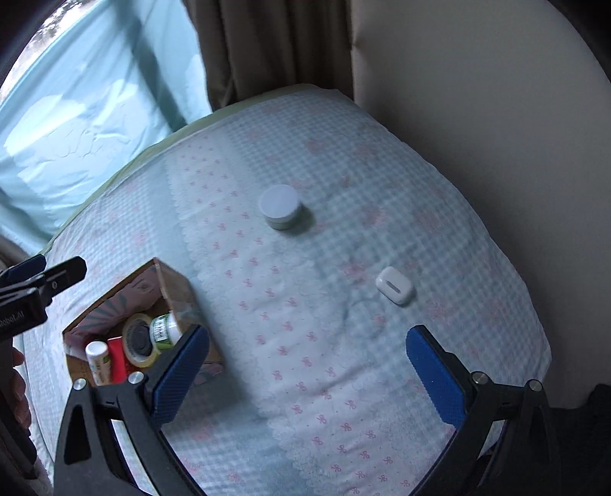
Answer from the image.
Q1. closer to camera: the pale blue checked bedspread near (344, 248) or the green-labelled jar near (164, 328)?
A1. the green-labelled jar

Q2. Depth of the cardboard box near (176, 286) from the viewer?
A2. 32 centimetres

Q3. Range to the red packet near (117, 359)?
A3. 29 centimetres

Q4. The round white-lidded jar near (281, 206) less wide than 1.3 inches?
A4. no

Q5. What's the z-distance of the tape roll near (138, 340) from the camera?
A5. 30 centimetres

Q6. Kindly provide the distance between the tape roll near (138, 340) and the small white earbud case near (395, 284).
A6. 43 centimetres

